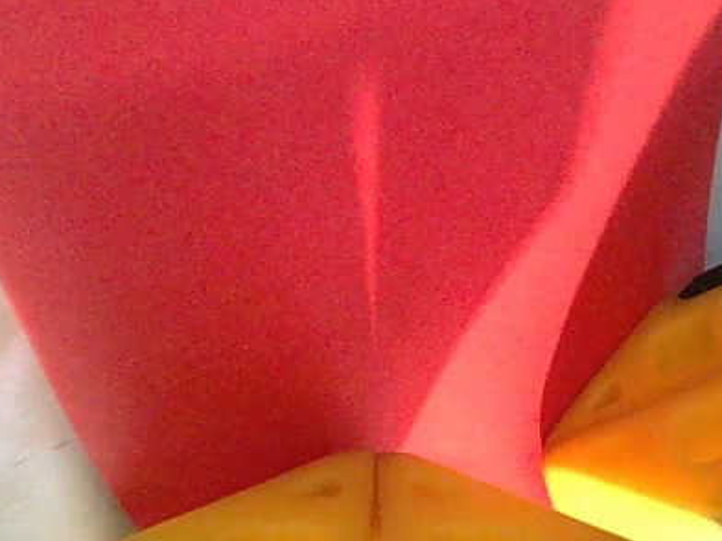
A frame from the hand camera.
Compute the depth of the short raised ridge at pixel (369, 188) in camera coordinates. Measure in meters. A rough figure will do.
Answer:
Estimated at 0.09 meters.
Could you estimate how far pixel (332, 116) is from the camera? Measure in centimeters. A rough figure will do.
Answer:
9 centimeters.
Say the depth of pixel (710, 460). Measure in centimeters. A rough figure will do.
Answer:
Roughly 9 centimeters.
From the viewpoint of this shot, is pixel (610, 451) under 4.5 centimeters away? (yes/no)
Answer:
no
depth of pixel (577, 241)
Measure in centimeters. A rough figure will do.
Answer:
I'd say 11 centimeters.
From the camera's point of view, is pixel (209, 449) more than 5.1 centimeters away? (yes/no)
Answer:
yes
